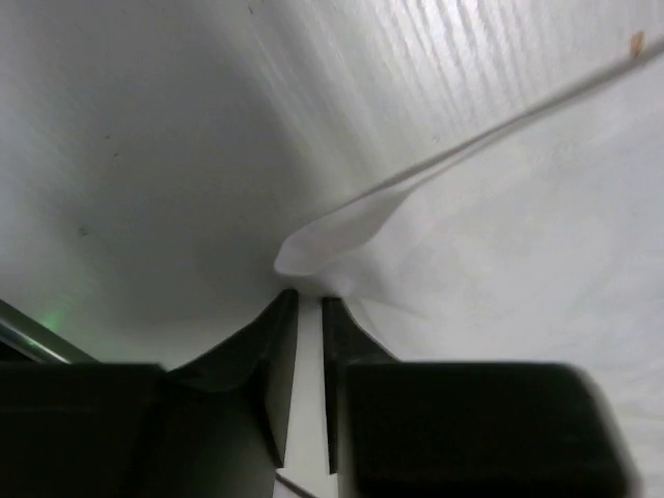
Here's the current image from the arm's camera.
please estimate depth for the surface at x=489, y=53
I need it in millimeters.
Answer: 102
What's the as-the-crow-flies distance from the surface at x=339, y=325 to the surface at x=145, y=295, in millimeters?
Answer: 75
What depth would a depth sensor at the camera report for the surface at x=165, y=44, in millimeters?
Answer: 95
Can you measure the surface at x=165, y=44 to the surface at x=219, y=71, in millimeters?
Answer: 13
Could you estimate how much farther the surface at x=145, y=295 is from the camera than the surface at x=187, y=77, in millimeters?
Answer: 41
How far away from the viewer does the surface at x=339, y=325 sit, in millimeters?
Answer: 105
What's the depth of the surface at x=219, y=71 in this frame, in millimeters?
Answer: 100
Can you tell how far the surface at x=505, y=242 is from the camera, in millimeters?
Answer: 139
